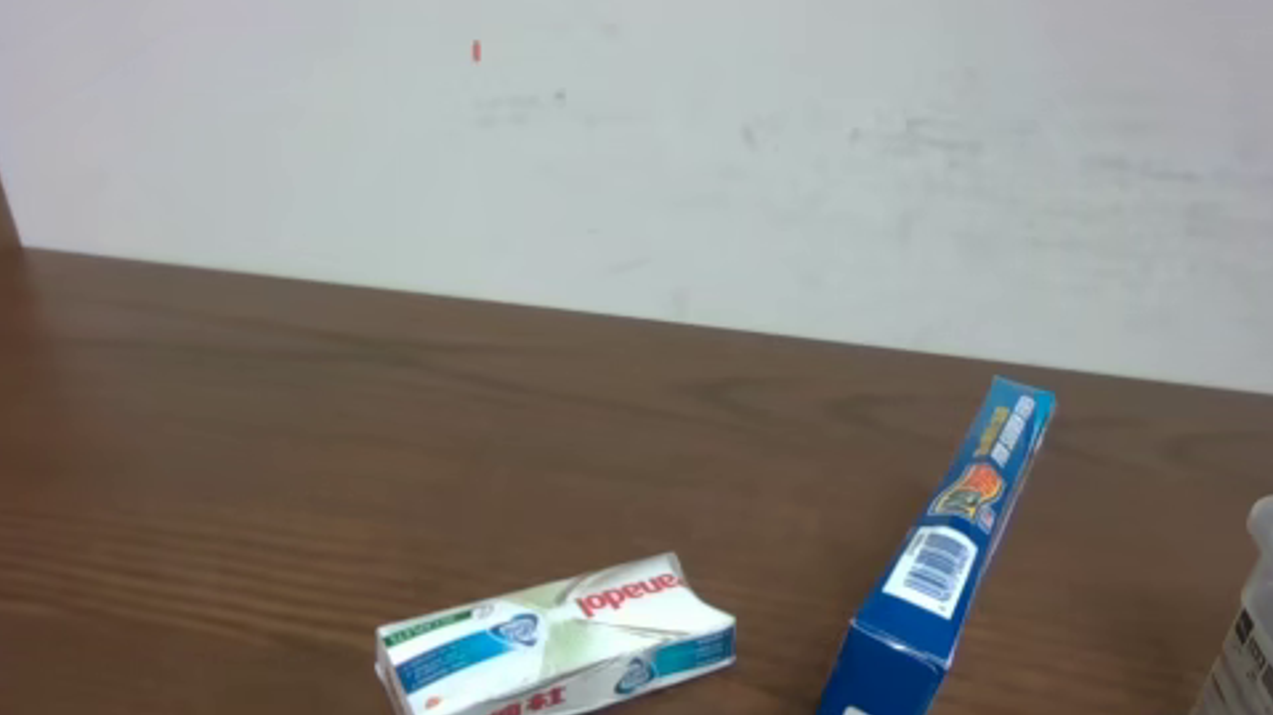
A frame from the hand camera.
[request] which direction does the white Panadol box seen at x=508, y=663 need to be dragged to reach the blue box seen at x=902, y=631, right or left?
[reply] right
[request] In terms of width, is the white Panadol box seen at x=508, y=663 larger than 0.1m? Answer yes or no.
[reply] no
